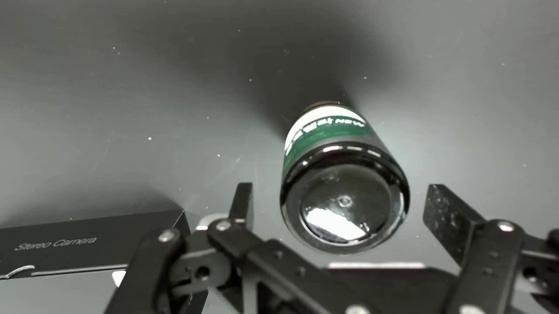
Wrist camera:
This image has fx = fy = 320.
how far away is the spot at (x=493, y=92) from the camera in this shot
Use a full sentence.
The camera is separated from the spot at (x=493, y=92) by 0.247 m.

What's the camera depth reading for the spot at (x=421, y=223)? Use a full sentence.
Looking through the camera, the spot at (x=421, y=223) is about 0.291 m away.

If I drew a straight line from the spot at (x=21, y=15) to the spot at (x=393, y=250), how long would it be? Use a full sentence.
A straight line from the spot at (x=21, y=15) to the spot at (x=393, y=250) would be 0.365 m long.

How far away does the spot at (x=21, y=15) sit from the point where this was shot? Use a full sentence.
From the viewpoint of this photo, the spot at (x=21, y=15) is 0.241 m away.

